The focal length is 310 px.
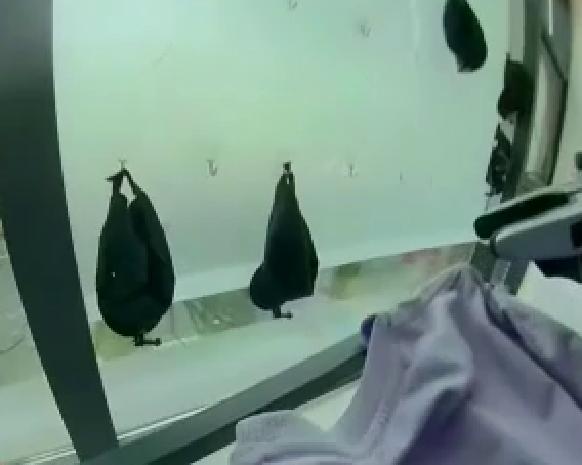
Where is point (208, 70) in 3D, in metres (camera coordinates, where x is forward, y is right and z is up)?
(0.485, -0.118, 0.262)

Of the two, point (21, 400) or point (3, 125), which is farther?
point (21, 400)

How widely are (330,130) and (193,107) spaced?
30.1 cm

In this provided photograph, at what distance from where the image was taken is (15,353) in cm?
38.1

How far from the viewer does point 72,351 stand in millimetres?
358

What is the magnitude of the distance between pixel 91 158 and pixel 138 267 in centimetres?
17.6

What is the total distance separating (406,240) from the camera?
99.0 centimetres

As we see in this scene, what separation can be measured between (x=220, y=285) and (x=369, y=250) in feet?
1.510

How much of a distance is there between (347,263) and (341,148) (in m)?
0.295

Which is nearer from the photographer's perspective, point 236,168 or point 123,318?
point 123,318

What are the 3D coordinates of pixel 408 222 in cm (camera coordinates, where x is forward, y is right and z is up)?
(96.7, 35.2, 3.9)

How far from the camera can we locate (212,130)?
0.514 meters

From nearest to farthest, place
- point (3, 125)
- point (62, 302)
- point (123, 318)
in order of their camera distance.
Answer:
point (3, 125) → point (62, 302) → point (123, 318)

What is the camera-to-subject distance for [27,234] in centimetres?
30.4

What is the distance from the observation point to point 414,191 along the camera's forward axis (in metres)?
0.942

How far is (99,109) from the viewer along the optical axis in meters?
0.392

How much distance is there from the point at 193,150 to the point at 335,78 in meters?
0.338

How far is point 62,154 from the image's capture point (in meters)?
0.368

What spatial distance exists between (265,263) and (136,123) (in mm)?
347

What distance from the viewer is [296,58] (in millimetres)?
584

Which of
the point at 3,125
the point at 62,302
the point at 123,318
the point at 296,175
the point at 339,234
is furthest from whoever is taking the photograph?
the point at 339,234

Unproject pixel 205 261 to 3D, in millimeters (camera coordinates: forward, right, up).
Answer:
(558, -154, -49)
